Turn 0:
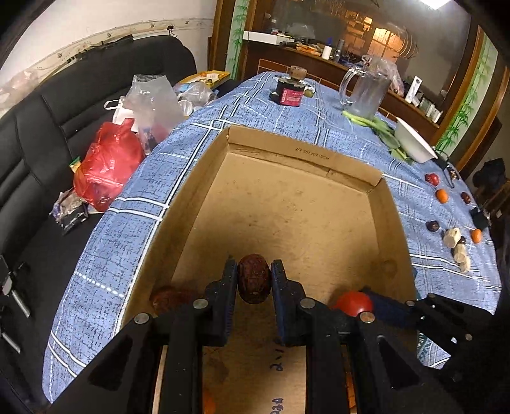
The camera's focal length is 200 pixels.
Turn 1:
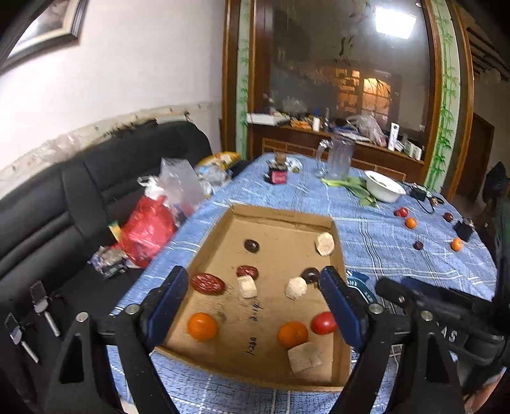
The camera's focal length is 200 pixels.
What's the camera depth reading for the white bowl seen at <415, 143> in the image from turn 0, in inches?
12.2 inches.

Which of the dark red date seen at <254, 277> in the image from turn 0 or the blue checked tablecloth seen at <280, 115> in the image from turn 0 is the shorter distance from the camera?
The dark red date sits closer.

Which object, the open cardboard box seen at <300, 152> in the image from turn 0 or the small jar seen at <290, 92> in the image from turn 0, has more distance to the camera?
The small jar is the farther one.

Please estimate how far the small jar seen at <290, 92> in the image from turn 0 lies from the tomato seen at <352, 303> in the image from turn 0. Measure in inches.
About 14.4 inches, straight-line.

